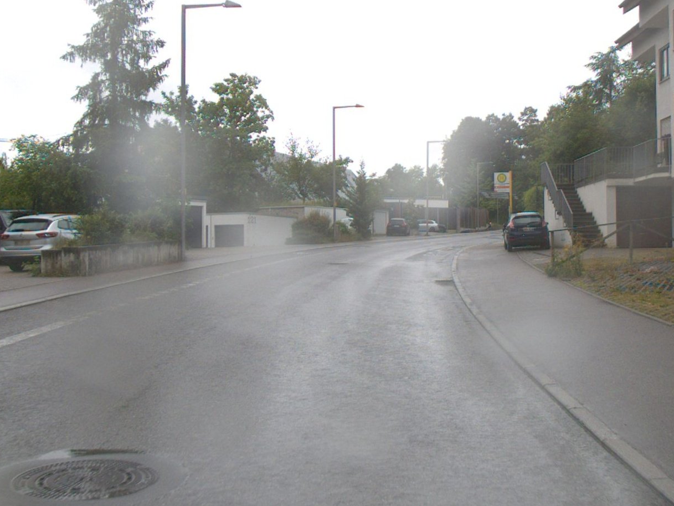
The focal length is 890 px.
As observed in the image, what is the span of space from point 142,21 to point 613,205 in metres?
18.7

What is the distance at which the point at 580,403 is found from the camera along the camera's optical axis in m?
7.62

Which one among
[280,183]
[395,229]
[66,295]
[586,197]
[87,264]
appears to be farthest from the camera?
[395,229]

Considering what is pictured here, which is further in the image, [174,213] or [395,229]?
[395,229]

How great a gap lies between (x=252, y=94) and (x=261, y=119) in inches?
93.1

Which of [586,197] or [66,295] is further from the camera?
[586,197]

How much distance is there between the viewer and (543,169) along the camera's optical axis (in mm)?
39583

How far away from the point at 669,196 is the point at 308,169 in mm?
43996

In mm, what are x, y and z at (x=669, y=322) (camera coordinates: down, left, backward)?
(923, -4635, -12432)

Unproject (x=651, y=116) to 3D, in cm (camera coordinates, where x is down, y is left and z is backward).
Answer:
(-625, -1514, -4264)

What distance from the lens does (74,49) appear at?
31821mm

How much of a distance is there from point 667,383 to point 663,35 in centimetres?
3010

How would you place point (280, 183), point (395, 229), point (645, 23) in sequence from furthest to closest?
point (395, 229) > point (280, 183) > point (645, 23)

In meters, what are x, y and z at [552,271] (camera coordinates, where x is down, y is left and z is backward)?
(0.44, -5.38, -22.24)

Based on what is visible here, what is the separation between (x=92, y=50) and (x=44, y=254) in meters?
9.95

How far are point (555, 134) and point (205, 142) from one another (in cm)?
2868

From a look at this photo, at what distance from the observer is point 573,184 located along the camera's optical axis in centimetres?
3885

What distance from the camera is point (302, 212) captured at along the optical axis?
62753mm

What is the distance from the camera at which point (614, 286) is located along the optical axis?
1776cm

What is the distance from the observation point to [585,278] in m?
20.8

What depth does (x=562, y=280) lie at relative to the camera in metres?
20.8

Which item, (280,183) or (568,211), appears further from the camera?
(280,183)

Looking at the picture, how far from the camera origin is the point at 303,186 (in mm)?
73312
